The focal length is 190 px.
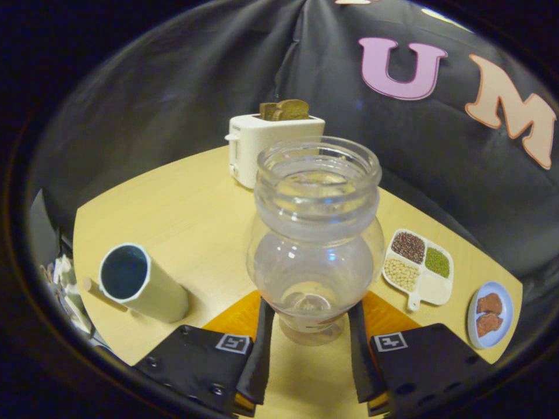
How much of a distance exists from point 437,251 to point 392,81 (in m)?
0.606

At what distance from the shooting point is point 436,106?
1.099ft

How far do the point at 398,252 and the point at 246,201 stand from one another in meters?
0.328

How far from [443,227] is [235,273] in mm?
470

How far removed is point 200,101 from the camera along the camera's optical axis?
69.4cm

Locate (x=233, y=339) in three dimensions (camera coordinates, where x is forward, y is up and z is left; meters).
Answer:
(0.069, -0.069, 0.026)

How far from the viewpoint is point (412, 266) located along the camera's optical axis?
0.243 meters

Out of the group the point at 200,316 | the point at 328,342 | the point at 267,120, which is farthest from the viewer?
the point at 267,120

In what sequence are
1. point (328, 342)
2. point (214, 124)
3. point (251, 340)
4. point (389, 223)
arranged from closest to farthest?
point (251, 340)
point (328, 342)
point (389, 223)
point (214, 124)

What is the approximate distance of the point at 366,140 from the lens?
601mm

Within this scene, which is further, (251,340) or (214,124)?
(214,124)

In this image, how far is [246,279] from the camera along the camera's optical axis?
27.0 cm

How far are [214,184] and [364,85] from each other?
0.628 metres

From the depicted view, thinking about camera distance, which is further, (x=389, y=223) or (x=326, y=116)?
(x=326, y=116)

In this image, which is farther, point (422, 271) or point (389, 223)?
point (389, 223)

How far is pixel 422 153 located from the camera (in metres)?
0.450

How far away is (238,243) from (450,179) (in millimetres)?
613

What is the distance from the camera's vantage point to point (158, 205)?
1.359 feet

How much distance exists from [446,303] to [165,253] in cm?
51.6

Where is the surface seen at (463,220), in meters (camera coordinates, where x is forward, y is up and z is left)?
(0.397, -0.033, -0.576)

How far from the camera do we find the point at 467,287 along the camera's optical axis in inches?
7.83

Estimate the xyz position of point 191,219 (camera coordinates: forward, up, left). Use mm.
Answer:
(378, -21, 190)

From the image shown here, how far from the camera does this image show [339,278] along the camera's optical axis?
2.88 inches
